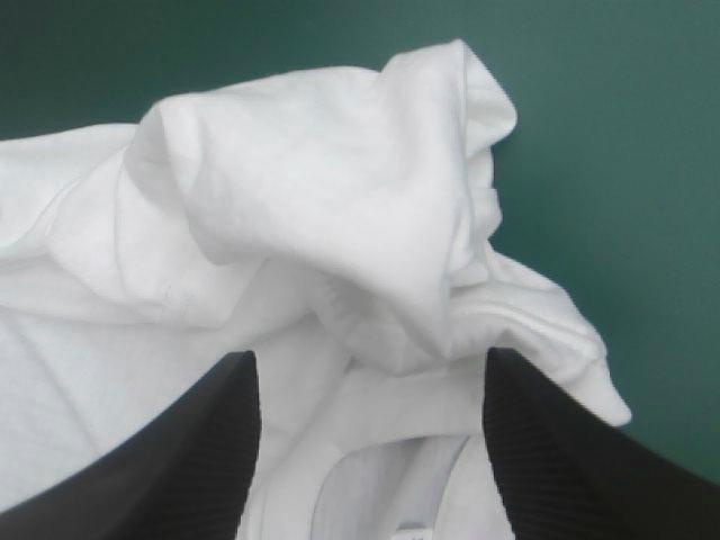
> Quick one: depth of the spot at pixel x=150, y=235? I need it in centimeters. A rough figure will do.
18 centimeters
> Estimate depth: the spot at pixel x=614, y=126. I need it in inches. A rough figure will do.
7 inches
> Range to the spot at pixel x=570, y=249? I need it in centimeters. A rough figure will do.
17 centimeters
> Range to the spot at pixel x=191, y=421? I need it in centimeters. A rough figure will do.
9 centimeters
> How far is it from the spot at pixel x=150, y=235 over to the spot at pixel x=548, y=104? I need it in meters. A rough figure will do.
0.13 meters
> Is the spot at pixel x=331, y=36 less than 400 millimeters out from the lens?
Yep
